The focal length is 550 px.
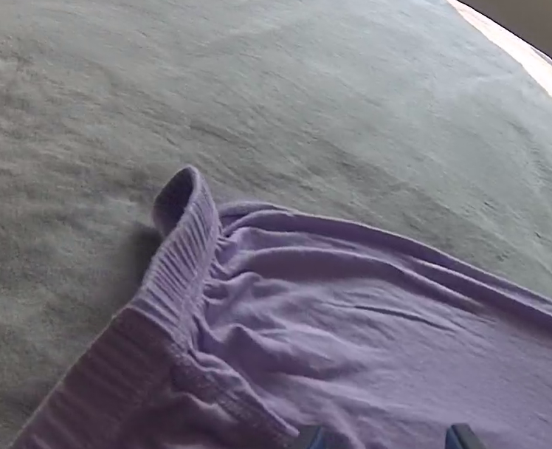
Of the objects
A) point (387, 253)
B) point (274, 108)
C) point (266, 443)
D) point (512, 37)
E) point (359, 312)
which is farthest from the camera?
point (512, 37)

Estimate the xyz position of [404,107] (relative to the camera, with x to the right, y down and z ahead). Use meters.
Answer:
(0.106, -0.102, 0.458)

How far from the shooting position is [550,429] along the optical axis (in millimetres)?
219

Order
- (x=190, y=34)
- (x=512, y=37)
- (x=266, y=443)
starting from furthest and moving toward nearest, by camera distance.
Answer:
(x=512, y=37)
(x=190, y=34)
(x=266, y=443)

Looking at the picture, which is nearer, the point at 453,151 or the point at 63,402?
the point at 63,402

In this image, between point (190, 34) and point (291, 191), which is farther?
point (190, 34)

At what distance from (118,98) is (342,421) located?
21.2cm

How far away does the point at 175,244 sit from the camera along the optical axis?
7.15 inches

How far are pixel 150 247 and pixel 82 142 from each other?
74 millimetres

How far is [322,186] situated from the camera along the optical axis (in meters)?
0.310

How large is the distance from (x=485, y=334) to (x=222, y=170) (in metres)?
0.158

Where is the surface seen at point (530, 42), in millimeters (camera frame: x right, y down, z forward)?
(1041, -816, 2095)

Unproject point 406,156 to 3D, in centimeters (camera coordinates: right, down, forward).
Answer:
(9.0, -4.9, 37.9)

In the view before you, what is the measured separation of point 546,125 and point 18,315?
65.4 centimetres

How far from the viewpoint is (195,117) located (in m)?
0.311

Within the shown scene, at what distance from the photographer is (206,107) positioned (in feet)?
1.065

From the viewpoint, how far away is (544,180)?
47.9cm

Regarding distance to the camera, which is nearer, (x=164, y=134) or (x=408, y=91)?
(x=164, y=134)

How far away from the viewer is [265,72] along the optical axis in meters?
0.397

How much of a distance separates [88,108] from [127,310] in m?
0.163

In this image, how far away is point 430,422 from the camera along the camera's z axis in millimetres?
198

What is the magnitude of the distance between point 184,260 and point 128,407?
0.179 ft

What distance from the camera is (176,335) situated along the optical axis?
0.529 ft
